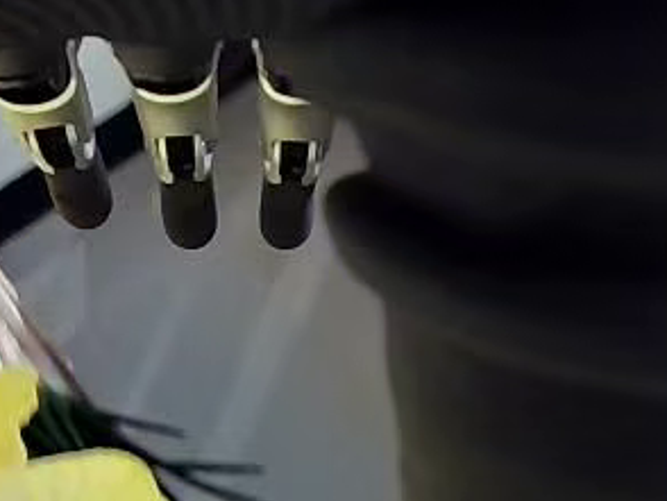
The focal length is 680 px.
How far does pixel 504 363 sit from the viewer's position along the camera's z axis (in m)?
0.061

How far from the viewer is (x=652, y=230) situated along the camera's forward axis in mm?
55

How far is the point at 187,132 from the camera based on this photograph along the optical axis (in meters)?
0.171

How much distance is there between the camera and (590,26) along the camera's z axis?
0.051 m

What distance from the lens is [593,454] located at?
63mm

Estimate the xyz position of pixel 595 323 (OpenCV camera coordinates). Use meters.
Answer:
(0.020, 0.006, 0.057)

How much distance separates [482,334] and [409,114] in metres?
0.019

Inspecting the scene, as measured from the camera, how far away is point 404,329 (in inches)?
2.57

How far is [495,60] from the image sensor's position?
53 millimetres

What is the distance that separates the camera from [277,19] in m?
0.066

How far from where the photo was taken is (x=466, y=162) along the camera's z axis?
5.8 centimetres

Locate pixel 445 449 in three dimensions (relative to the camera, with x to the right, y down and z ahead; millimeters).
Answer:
(11, 20, 68)

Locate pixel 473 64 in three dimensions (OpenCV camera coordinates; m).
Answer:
(0.009, -0.013, 0.054)
